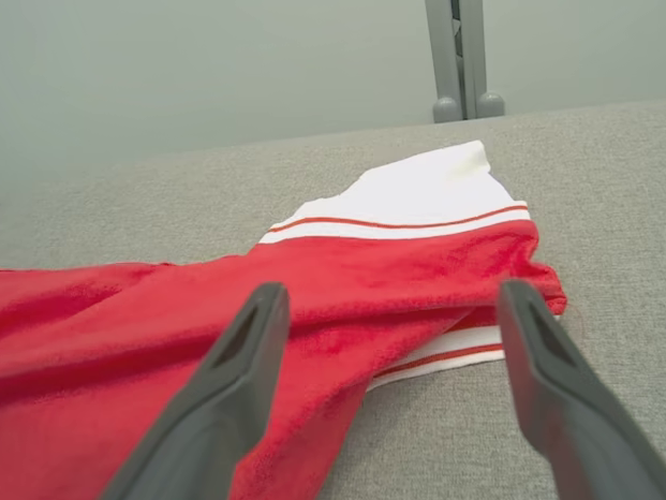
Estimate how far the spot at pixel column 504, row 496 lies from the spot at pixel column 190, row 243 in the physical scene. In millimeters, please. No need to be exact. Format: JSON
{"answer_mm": 270}
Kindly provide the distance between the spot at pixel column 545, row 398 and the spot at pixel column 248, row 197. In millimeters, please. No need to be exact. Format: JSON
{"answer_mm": 363}
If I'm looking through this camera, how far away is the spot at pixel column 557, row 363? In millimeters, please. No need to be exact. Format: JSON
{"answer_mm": 84}
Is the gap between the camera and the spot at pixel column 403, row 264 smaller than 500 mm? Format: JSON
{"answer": true}
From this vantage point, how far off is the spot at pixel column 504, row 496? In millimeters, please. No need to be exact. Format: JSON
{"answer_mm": 202}
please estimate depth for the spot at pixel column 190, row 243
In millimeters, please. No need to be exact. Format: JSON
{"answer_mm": 387}
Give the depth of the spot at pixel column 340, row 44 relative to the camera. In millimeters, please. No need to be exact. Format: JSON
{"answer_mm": 811}
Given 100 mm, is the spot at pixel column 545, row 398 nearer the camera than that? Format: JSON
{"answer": true}
